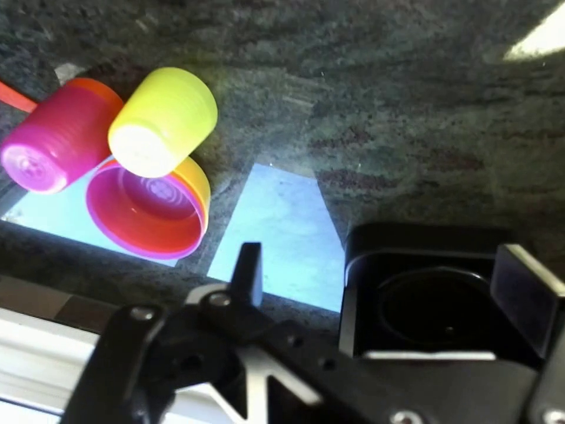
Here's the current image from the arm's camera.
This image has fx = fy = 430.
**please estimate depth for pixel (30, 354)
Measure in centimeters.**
59.4 centimeters.

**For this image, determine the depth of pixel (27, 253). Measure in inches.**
23.7 inches.

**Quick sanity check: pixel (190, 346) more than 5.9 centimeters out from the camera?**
Yes.

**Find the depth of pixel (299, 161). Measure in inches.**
17.0 inches.

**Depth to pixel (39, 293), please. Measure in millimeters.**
629 millimeters.

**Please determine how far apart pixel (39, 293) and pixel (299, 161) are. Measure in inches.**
17.7 inches.

